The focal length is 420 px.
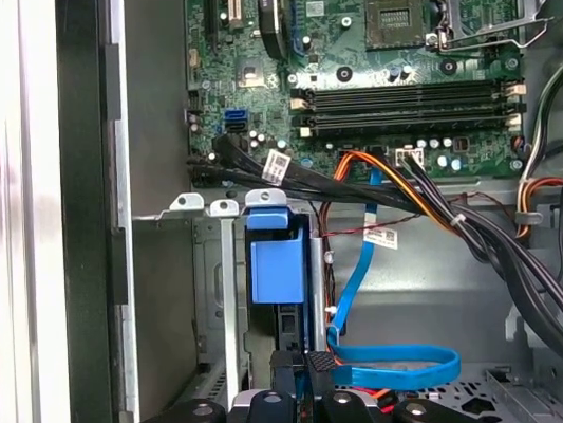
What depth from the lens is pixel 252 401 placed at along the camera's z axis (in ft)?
0.376

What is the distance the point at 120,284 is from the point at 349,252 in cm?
19.9

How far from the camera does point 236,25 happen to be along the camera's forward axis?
0.317 metres

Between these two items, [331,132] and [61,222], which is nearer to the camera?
[61,222]

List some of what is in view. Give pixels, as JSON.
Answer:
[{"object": "blue data cable", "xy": [402, 378]}]

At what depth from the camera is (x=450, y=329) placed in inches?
12.78

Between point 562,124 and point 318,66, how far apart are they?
0.599 ft

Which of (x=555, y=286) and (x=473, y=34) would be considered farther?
(x=473, y=34)

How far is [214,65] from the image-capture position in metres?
0.324

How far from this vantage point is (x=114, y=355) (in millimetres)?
170

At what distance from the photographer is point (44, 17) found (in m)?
0.359

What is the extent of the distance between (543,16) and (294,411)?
0.300m

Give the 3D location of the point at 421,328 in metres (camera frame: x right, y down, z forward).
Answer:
(0.109, 0.091, 0.327)

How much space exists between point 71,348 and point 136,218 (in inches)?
2.32

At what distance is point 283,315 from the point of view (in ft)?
0.596

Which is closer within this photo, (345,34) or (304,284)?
(304,284)

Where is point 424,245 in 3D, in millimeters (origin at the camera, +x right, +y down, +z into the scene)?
(110, 27, 326)

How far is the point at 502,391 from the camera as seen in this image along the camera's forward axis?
0.915 feet
